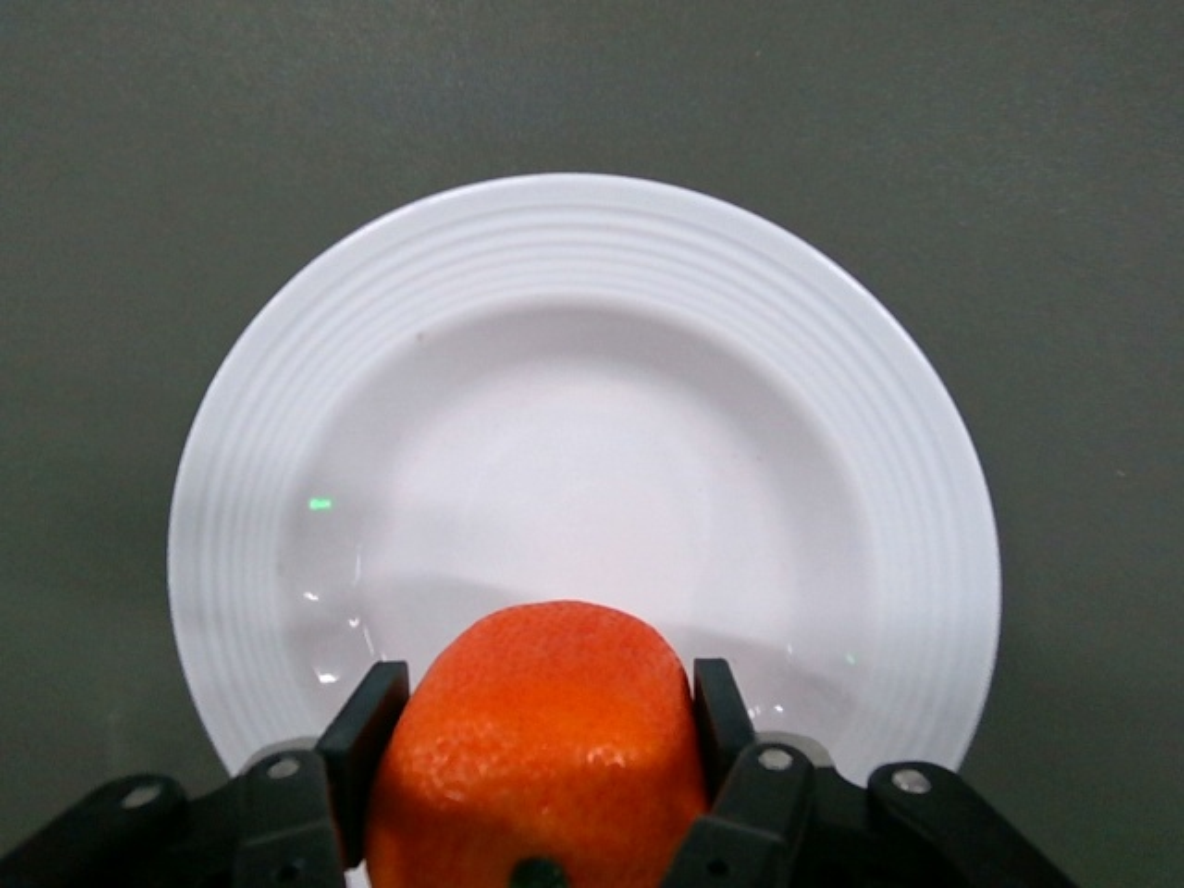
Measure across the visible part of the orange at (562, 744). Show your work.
Actual size ≈ 5.4 cm
Edges: (389, 744), (696, 744)
Size in pixels = 696 − 389 = 307 px
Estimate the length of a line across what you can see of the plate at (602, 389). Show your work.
Actual size ≈ 20.9 cm
Edges: (179, 469), (982, 481)
Size in pixels = √((982 − 179)² + (481 − 469)²) = 803 px
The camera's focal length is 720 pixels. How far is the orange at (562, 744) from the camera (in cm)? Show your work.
Depth = focal length × actual size / size in pixels = 720 × 5.4 / 307 = 12.7 cm
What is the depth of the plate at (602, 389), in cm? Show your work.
Depth = focal length × actual size / size in pixels = 720 × 20.9 / 803 = 18.7 cm
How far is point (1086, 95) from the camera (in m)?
0.19
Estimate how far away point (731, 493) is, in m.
0.20
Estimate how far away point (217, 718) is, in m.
0.20
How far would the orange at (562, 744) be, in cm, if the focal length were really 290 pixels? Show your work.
Depth = focal length × actual size / size in pixels = 290 × 5.4 / 307 = 5.1 cm
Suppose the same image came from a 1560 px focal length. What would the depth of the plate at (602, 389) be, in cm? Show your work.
Depth = focal length × actual size / size in pixels = 1560 × 20.9 / 803 = 40.6 cm
